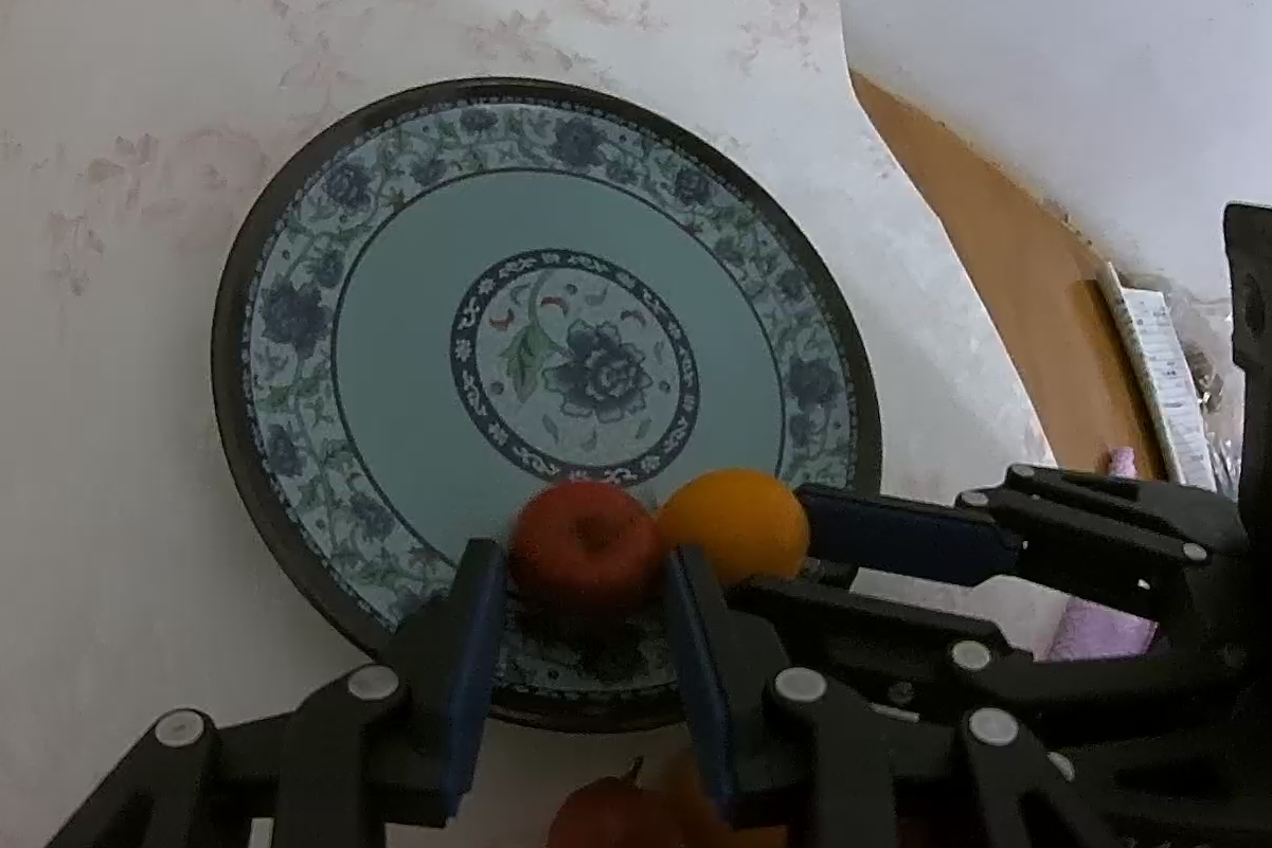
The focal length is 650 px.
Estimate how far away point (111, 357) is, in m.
0.125
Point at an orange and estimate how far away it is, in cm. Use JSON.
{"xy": [747, 519], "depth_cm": 12.9}
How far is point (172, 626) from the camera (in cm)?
11.0
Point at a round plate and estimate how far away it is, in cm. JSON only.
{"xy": [494, 289], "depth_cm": 16.7}
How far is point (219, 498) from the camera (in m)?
0.125
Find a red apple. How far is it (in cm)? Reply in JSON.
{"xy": [583, 547], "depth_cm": 11.9}
